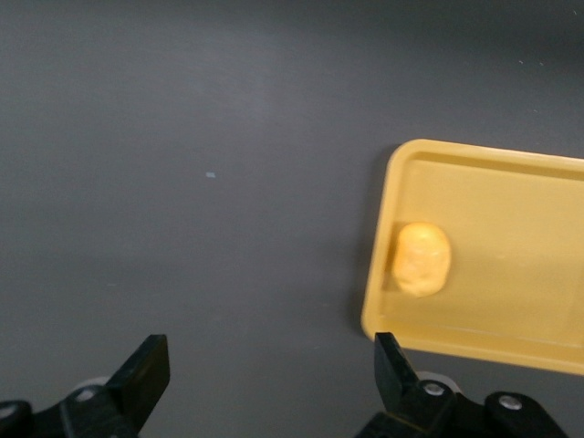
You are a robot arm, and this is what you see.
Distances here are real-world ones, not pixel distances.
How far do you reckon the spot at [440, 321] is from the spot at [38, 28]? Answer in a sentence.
The estimated distance from the spot at [38, 28] to the spot at [440, 321] is 64.6 cm.
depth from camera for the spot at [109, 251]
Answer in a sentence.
From where the picture was taken, the spot at [109, 251] is about 49.7 cm away.
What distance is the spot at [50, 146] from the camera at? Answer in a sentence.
The picture puts the spot at [50, 146] at a depth of 47.7 cm.
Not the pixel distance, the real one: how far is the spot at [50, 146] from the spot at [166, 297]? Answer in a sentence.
The distance separating the spot at [50, 146] and the spot at [166, 297] is roughly 25.9 cm.
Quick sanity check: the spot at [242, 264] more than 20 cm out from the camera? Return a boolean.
true
